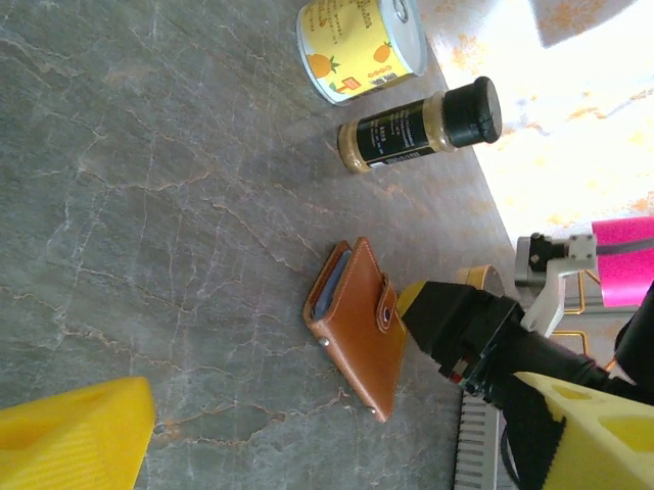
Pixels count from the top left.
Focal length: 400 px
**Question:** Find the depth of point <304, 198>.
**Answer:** 25.1cm

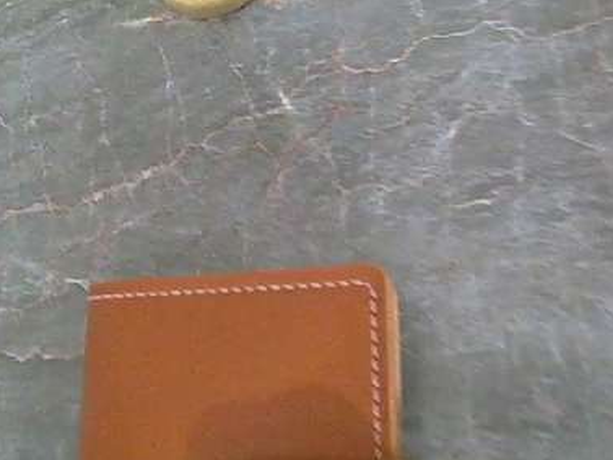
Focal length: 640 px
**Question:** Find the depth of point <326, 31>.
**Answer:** 17.4cm

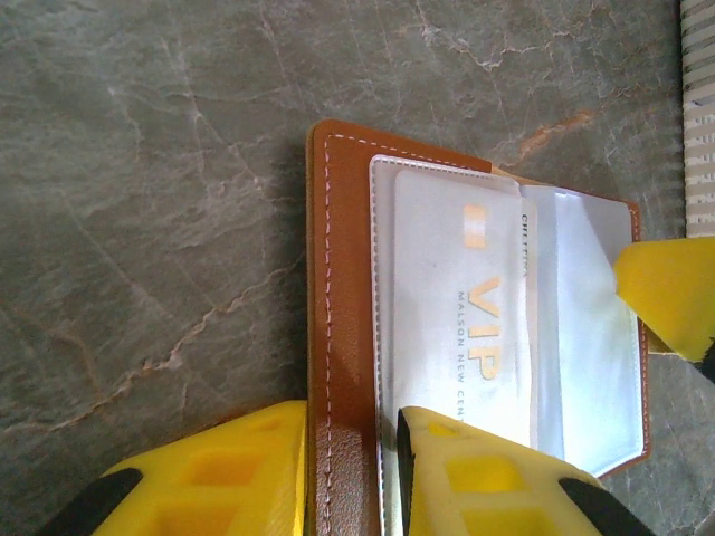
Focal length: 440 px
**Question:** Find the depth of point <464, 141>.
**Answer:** 13.0cm

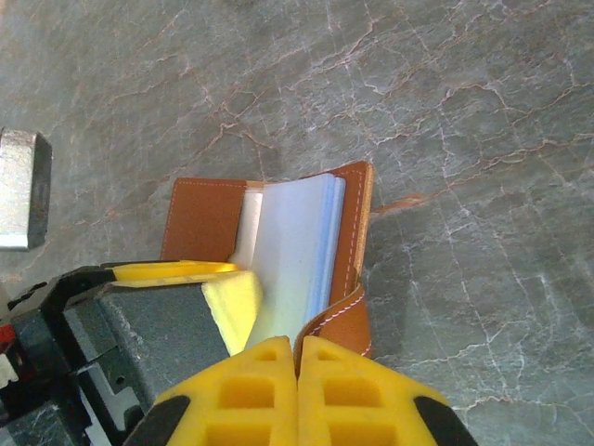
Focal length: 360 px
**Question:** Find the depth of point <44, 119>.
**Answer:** 37.4cm

